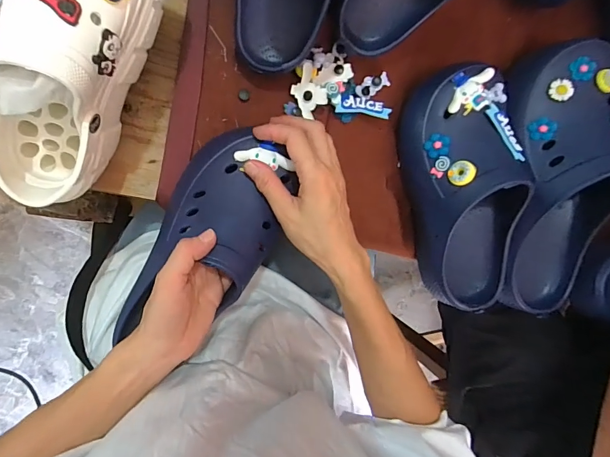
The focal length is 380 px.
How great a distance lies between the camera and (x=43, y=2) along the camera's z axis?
0.725 feet

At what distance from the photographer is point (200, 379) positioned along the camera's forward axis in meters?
0.347

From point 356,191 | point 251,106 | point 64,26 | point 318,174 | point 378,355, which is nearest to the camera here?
point 64,26

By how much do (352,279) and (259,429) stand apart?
0.481 feet

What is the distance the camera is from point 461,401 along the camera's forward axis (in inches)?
23.00

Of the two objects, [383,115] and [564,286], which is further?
[564,286]

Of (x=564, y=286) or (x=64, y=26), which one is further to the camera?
(x=564, y=286)

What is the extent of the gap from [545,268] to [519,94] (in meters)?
0.204

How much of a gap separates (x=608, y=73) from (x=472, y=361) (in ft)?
1.278

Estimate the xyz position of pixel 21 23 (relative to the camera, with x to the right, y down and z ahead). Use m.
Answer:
(-0.175, -0.127, 0.220)

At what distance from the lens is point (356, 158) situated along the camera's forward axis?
448mm

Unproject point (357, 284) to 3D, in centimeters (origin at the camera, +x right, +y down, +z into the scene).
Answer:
(4.5, 4.9, 34.2)

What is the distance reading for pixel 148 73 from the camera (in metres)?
0.383

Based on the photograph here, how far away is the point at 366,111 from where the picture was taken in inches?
16.84

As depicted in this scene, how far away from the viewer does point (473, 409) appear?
0.562 metres

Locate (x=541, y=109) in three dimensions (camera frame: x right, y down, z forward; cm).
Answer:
(25.5, -13.0, 44.1)

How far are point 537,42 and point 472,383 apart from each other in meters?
0.458

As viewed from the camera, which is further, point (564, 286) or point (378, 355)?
point (564, 286)

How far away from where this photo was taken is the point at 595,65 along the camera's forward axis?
1.436ft

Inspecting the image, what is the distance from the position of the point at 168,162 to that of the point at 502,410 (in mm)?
536

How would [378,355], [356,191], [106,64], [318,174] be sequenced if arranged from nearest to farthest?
[106,64], [318,174], [378,355], [356,191]

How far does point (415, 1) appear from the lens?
0.401 m
